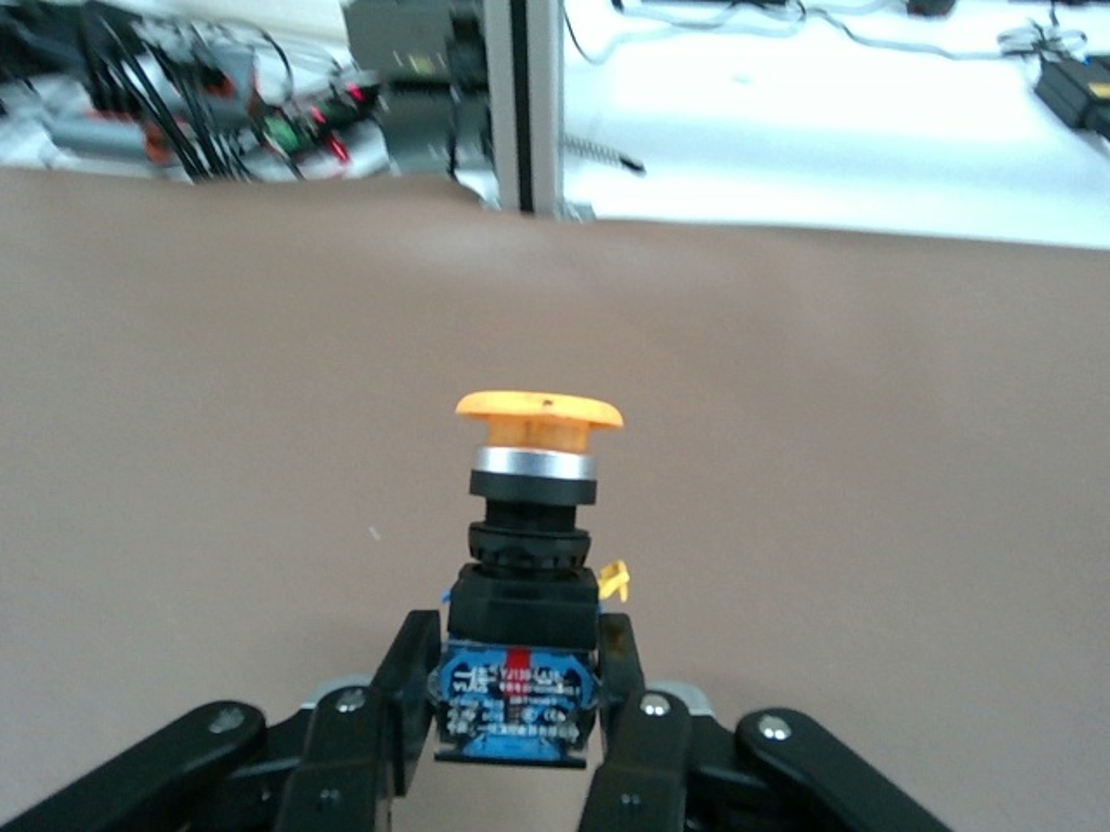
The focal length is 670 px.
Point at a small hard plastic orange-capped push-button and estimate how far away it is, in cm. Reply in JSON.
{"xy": [526, 420], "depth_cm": 13.6}
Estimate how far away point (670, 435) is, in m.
0.321
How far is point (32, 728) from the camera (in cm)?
22.8
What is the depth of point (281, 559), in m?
0.275
